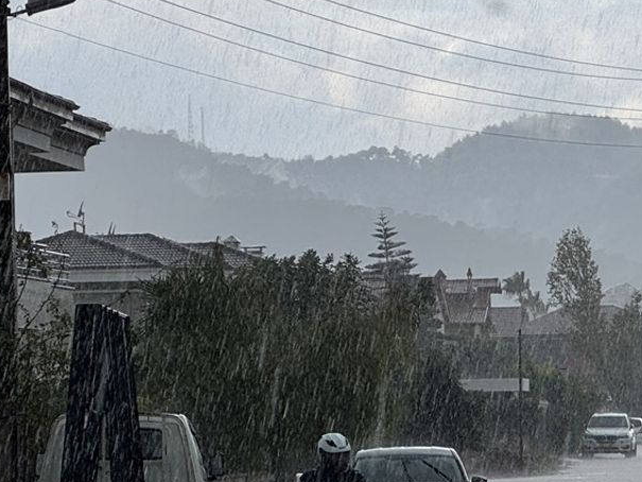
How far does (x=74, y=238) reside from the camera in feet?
244

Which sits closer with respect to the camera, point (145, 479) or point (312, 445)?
point (145, 479)

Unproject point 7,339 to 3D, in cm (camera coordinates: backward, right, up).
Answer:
(-2160, -354, -111)

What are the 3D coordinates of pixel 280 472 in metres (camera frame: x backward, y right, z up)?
(-37.15, -0.79, -4.57)

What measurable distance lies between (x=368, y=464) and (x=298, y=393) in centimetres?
1289

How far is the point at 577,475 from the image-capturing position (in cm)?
5560

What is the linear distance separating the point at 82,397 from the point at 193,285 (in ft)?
53.6

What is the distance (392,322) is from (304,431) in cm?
626

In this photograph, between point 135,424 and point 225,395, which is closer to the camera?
point 135,424

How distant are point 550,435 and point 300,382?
3292 centimetres

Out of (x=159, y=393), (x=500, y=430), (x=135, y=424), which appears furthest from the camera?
(x=500, y=430)

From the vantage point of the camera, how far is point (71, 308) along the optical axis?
36843 mm

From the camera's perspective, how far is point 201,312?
118 feet

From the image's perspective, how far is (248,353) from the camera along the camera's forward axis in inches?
1431

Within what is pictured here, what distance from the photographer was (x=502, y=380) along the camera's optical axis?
6133 cm

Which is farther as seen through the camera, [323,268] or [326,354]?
[323,268]

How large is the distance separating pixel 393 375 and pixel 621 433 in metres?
30.8

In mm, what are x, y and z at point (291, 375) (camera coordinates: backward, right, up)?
(-37796, -594, -2689)

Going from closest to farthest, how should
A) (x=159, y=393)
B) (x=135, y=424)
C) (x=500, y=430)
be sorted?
(x=135, y=424) < (x=159, y=393) < (x=500, y=430)

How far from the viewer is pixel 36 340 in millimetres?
23225

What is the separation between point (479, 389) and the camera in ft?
200

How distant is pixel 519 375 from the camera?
2554 inches

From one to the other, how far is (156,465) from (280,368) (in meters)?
16.1
